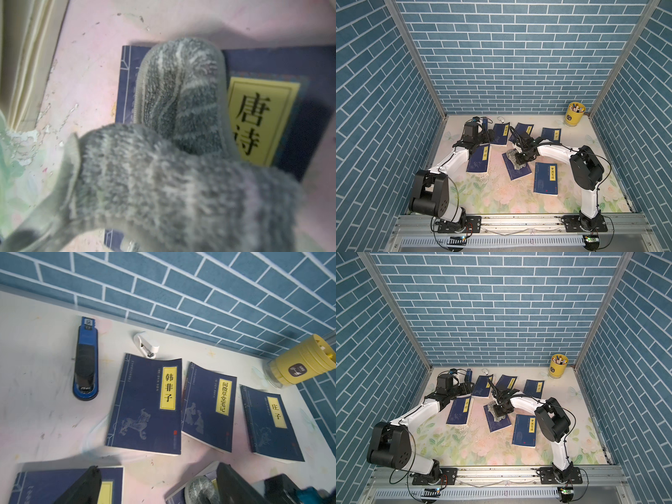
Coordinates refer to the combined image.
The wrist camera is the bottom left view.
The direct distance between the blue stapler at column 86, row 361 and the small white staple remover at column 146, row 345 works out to 13.8 centimeters.
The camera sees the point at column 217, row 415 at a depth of 33.1 centimeters.
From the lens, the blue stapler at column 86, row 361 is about 20.7 centimeters away.
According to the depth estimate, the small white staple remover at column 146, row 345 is 31.5 centimeters from the camera.
